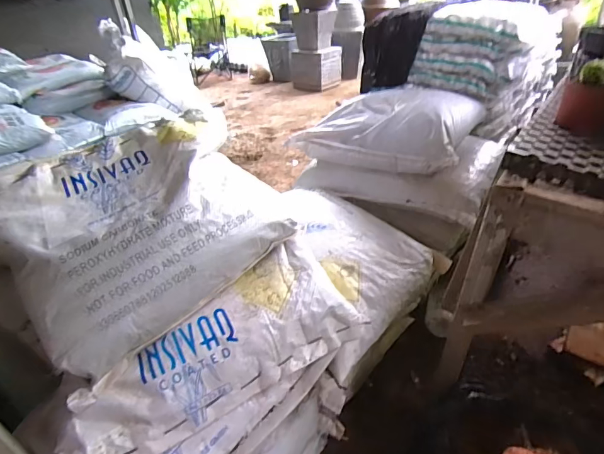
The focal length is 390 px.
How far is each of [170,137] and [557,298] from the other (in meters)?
0.642

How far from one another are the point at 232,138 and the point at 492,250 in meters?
1.972

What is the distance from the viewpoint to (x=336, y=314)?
0.651 meters

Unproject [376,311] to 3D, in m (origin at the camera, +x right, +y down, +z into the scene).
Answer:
(0.134, 0.152, 0.717)

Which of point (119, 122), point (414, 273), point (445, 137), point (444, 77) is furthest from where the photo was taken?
point (119, 122)

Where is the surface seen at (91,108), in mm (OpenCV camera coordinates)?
(-1136, -639, 2083)

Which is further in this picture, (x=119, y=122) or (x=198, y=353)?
(x=119, y=122)

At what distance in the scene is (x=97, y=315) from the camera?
1.644 ft

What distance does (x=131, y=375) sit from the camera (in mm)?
542

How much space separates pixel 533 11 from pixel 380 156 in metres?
0.728

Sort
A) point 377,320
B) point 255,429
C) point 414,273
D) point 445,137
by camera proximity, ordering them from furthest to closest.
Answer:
1. point 445,137
2. point 414,273
3. point 377,320
4. point 255,429

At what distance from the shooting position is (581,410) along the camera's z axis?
0.886 m

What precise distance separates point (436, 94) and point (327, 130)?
0.308 m

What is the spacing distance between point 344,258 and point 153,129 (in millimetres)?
440

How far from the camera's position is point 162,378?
0.544 m

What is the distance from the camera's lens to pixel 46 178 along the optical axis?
2.090ft

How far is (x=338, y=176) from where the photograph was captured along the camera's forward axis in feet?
3.644

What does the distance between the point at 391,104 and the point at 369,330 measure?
678mm

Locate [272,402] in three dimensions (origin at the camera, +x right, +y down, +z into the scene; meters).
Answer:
(-0.046, 0.270, 0.614)

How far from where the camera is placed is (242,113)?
9.241 feet

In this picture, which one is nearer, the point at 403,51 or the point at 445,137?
the point at 445,137

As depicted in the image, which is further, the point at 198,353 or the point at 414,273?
the point at 414,273

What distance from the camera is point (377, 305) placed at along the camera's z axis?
2.373 feet
